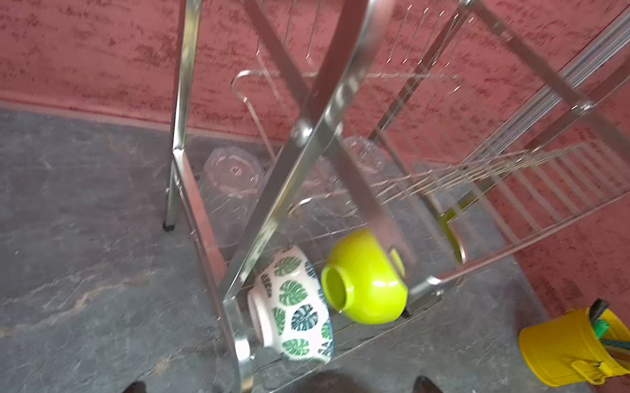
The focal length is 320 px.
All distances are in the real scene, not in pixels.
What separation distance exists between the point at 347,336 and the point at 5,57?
1.957 feet

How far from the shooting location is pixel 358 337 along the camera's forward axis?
46.7cm

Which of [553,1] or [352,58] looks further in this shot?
[553,1]

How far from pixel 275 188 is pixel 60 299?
327 mm

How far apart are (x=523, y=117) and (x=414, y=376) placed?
61.1 centimetres

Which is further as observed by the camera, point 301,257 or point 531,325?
point 531,325

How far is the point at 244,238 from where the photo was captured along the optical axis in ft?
0.69

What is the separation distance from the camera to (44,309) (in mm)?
313

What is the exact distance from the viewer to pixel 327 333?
0.29 metres

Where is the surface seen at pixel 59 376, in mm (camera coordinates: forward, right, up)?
(289, -256, -169)

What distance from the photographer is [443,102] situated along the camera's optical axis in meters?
0.70

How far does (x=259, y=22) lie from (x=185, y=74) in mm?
133

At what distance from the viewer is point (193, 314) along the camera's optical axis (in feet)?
1.25

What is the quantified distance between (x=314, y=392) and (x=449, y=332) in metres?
0.27

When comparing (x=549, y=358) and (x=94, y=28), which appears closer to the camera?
(x=94, y=28)

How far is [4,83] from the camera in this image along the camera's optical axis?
0.43 m

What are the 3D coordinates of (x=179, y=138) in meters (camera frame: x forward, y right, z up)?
(0.318, -0.139, 0.055)

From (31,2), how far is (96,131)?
0.533 feet

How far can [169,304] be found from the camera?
37.5cm

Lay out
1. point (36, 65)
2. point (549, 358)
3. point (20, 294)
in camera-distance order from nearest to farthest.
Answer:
1. point (20, 294)
2. point (36, 65)
3. point (549, 358)

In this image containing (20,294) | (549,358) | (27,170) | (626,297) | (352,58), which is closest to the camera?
(352,58)

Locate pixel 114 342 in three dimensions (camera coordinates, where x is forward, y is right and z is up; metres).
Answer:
(0.326, -0.221, -0.151)

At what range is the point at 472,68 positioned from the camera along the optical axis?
65.3cm
